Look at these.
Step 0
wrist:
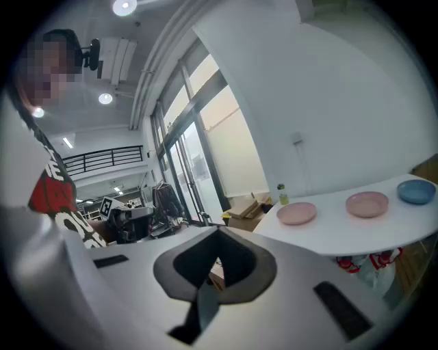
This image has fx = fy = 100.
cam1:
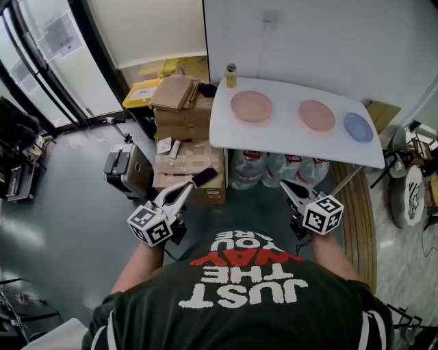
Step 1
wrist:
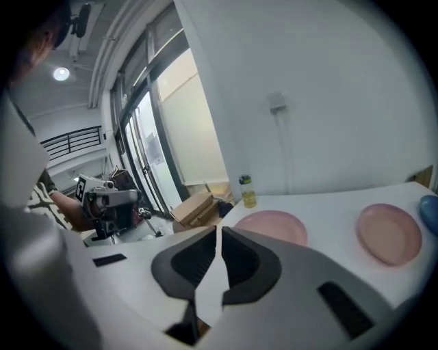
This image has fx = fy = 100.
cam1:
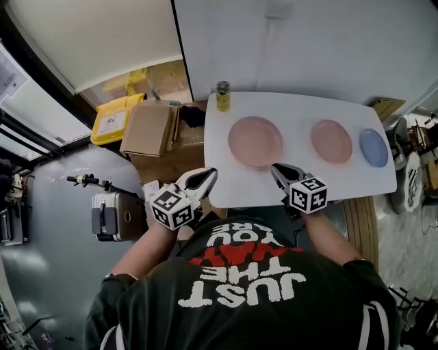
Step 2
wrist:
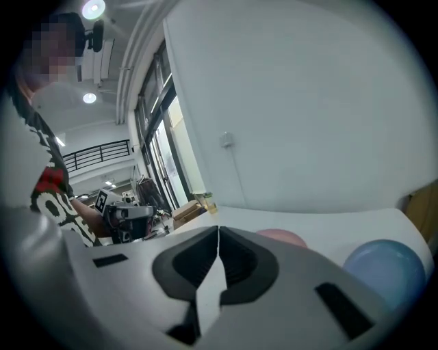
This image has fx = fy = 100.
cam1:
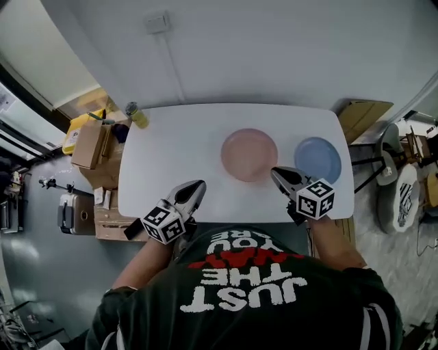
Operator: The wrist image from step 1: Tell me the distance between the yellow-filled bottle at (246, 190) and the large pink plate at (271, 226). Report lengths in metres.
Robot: The vector from the yellow-filled bottle at (246, 190) to the large pink plate at (271, 226) has a length of 0.20 metres.
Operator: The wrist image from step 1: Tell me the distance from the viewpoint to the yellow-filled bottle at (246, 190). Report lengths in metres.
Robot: Measured from the camera, the yellow-filled bottle at (246, 190) is 0.49 metres away.
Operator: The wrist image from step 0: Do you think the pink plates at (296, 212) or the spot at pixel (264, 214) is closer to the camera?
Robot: Depth-wise, of the pink plates at (296, 212) and the spot at pixel (264, 214), the nearer is the pink plates at (296, 212).
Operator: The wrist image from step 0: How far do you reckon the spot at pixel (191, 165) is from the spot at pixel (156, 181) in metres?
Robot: The real-world distance between the spot at pixel (191, 165) and the spot at pixel (156, 181) is approximately 2.01 metres.
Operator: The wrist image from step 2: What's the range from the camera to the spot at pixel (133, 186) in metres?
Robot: The spot at pixel (133, 186) has a depth from the camera of 3.51 metres.
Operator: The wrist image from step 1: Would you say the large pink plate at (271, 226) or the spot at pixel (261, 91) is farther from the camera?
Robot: For the large pink plate at (271, 226) versus the spot at pixel (261, 91), the deeper object is the spot at pixel (261, 91).
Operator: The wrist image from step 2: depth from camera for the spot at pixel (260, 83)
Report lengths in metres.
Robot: The camera depth at the spot at pixel (260, 83) is 0.45 metres.
